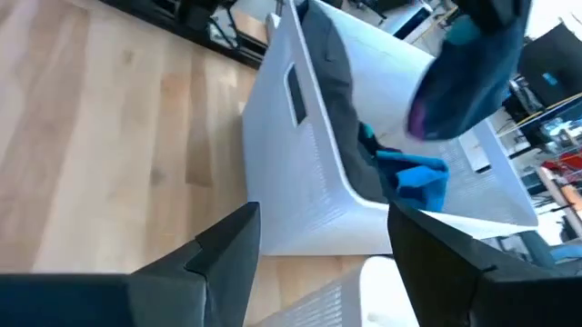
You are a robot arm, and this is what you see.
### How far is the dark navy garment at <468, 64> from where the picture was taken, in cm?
25.8

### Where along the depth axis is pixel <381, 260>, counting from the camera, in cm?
21.6

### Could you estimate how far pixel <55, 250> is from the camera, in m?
0.277

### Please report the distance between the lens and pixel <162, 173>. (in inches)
15.0

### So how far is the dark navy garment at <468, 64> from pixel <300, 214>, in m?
0.209

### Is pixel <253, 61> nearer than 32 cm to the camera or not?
No.

